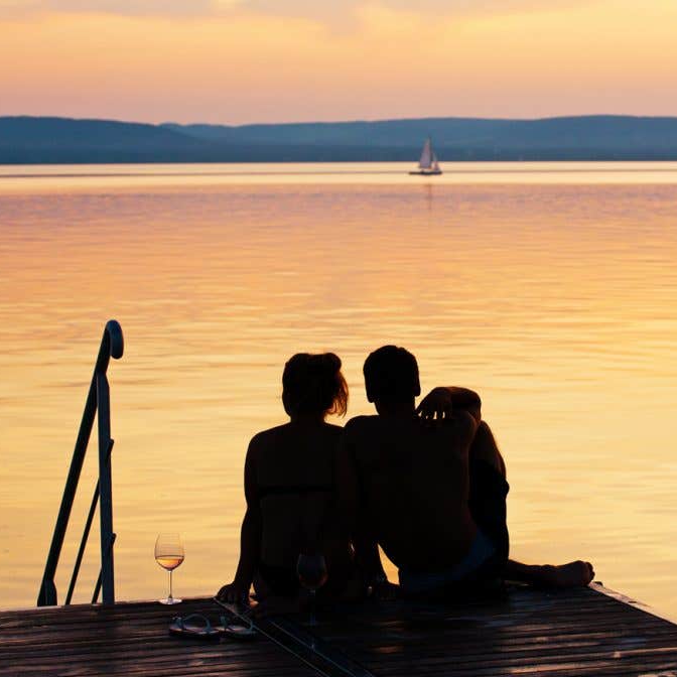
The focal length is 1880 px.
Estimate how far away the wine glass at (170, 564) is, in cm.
739.1
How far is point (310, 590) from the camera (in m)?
6.730
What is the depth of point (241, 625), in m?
7.051
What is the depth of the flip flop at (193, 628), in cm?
705.9
